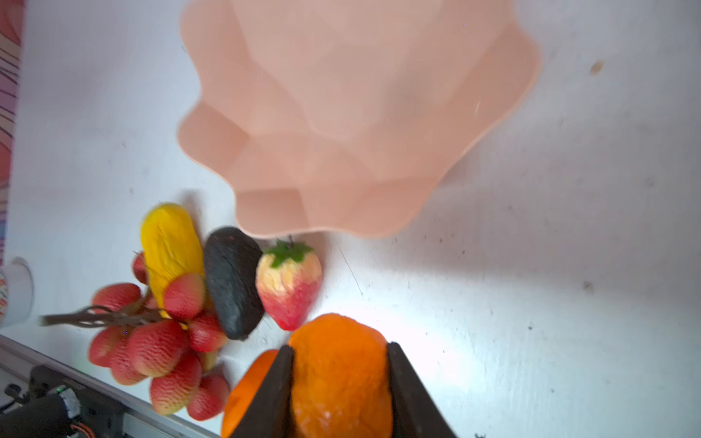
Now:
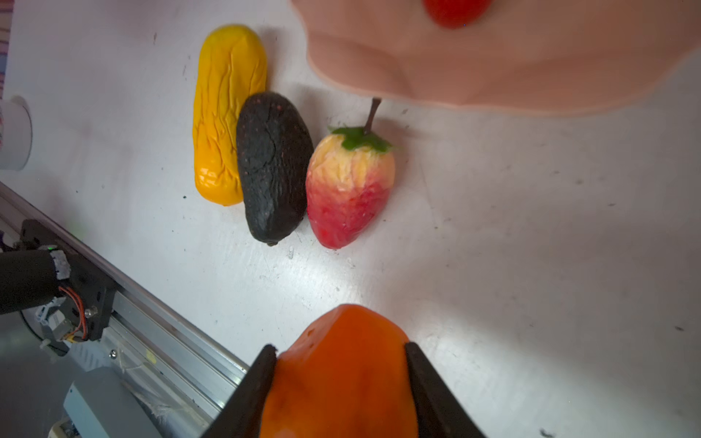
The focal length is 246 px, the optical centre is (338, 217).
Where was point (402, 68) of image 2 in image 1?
[303, 200]
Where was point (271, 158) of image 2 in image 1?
[228, 280]
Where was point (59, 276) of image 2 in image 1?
[70, 414]
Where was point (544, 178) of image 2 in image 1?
[419, 242]
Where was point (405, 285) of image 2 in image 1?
hidden
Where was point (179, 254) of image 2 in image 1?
hidden
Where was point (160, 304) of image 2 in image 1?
[166, 414]
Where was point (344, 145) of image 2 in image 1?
[273, 264]
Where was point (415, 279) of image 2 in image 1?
hidden
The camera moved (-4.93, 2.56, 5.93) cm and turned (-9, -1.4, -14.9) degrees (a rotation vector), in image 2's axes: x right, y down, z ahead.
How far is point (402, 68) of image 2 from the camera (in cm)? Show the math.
In image 1: (303, 200)
Lens distortion: small, but non-square pixels can throw off triangulation
Depth by eye ≈ 13.0 cm
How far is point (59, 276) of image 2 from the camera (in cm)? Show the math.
In image 1: (70, 414)
Lens distortion: small, but non-square pixels can throw off triangulation
Depth by eye ≈ 28.6 cm
